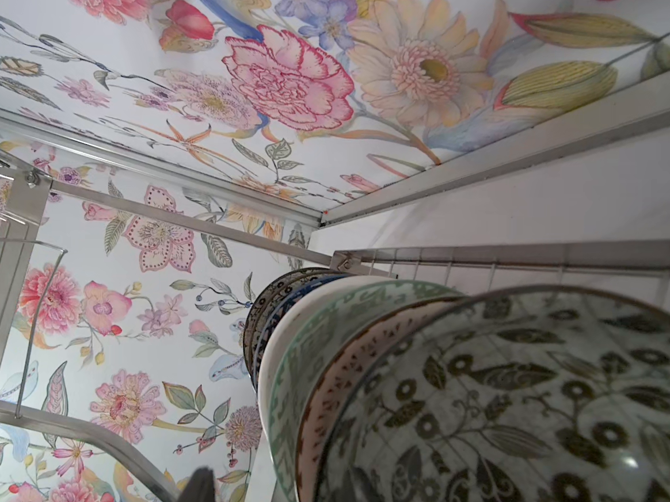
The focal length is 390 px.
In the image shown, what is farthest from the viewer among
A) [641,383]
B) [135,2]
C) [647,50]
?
[135,2]

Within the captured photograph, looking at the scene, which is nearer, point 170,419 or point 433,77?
point 433,77

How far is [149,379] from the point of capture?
742 millimetres

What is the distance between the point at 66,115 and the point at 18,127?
15.3cm

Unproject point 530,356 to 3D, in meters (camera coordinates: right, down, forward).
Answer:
(0.059, 0.031, 0.129)

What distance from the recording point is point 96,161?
0.716 metres

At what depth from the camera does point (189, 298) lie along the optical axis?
2.533 ft

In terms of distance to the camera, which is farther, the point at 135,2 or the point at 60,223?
the point at 60,223

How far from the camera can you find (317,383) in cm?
13.7

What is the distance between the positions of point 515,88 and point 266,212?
1.931 feet

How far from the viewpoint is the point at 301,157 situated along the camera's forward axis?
1.765 ft

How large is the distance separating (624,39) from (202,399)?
2.625 ft

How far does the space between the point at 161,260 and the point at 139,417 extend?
30.9 cm

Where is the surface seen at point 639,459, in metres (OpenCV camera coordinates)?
(0.085, 0.056, 0.123)

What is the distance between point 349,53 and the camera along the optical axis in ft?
0.989

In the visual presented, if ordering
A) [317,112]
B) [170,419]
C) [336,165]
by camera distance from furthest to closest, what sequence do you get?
[170,419] > [336,165] > [317,112]

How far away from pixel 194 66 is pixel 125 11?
0.073 meters

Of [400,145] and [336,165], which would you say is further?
[336,165]

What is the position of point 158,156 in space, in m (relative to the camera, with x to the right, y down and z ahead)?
(-0.342, -0.170, 0.707)

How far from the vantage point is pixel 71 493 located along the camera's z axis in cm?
68.8

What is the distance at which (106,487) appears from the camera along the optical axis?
2.329ft

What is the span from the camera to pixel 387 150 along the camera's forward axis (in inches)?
17.40

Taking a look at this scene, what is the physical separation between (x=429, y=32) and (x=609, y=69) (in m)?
0.101
